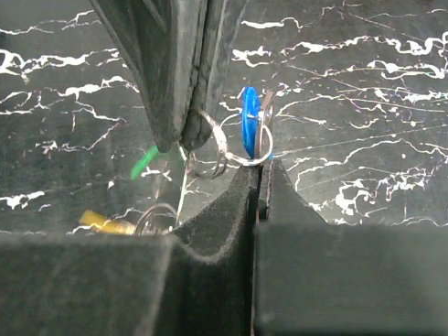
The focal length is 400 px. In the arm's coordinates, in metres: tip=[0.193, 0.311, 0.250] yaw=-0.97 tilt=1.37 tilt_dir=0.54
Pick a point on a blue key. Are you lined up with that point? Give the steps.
Blue key: at (248, 121)
Spot straight below the gripper: (191, 261)
Error right in the image ≈ -0.011 m, after correcting for the viewing angle (in raw pixels, the point is right of the landing spot)
Error up in the image ≈ 0.007 m
Image right, in the arm's axes = (cos(yaw), sin(yaw)) = (cos(-0.97), sin(-0.97)) = (0.565, -0.825)
Image up, in the arm's axes = (-sin(yaw), cos(yaw)) = (0.825, 0.565)
Move = error right × image right + error up × image up = -0.011 × (0.565, -0.825) + 0.007 × (0.825, 0.565) = (0.000, 0.013) m
Target = tip + move = (0.193, 0.311) + (0.000, 0.013) = (0.193, 0.324) m
Distance to move = √(0.000² + 0.013²) = 0.013 m
Lined up (within 0.02 m)? 0.013 < 0.02, so yes
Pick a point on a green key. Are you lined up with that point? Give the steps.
Green key: at (144, 164)
Spot straight below the gripper: (191, 261)
Error right in the image ≈ -0.052 m
Error up in the image ≈ 0.083 m
Image right, in the arm's axes = (cos(yaw), sin(yaw)) = (cos(-0.97), sin(-0.97)) = (0.565, -0.825)
Image up, in the arm's axes = (-sin(yaw), cos(yaw)) = (0.825, 0.565)
Move = error right × image right + error up × image up = -0.052 × (0.565, -0.825) + 0.083 × (0.825, 0.565) = (0.039, 0.090) m
Target = tip + move = (0.193, 0.311) + (0.039, 0.090) = (0.232, 0.401) m
Distance to move = √(0.039² + 0.090²) = 0.098 m
Lined up (within 0.02 m)? 0.098 ≥ 0.02, so no
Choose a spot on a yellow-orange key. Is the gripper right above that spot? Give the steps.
Yellow-orange key: at (101, 221)
Spot straight below the gripper: (191, 261)
Error right in the image ≈ -0.080 m
Error up in the image ≈ 0.029 m
Image right, in the arm's axes = (cos(yaw), sin(yaw)) = (cos(-0.97), sin(-0.97)) = (0.565, -0.825)
Image up, in the arm's axes = (-sin(yaw), cos(yaw)) = (0.825, 0.565)
Move = error right × image right + error up × image up = -0.080 × (0.565, -0.825) + 0.029 × (0.825, 0.565) = (-0.021, 0.082) m
Target = tip + move = (0.193, 0.311) + (-0.021, 0.082) = (0.172, 0.393) m
Distance to move = √((-0.021)² + 0.082²) = 0.085 m
Lined up (within 0.02 m)? 0.085 ≥ 0.02, so no
